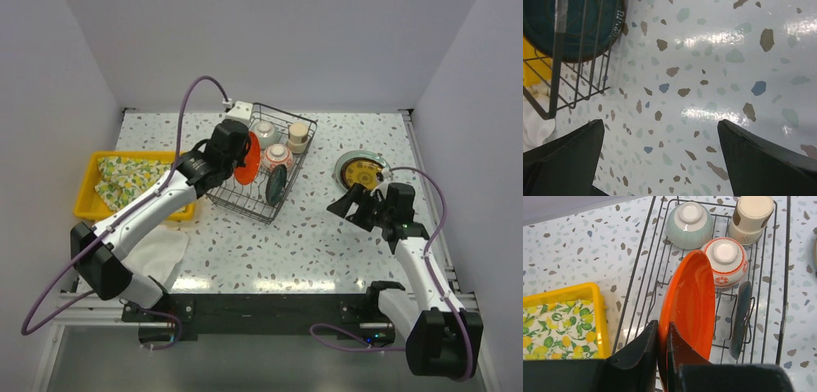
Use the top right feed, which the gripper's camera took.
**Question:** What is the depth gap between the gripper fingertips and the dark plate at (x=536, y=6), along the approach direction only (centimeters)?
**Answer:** 15.7

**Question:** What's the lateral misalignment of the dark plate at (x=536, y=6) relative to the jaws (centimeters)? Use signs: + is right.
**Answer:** -14.8

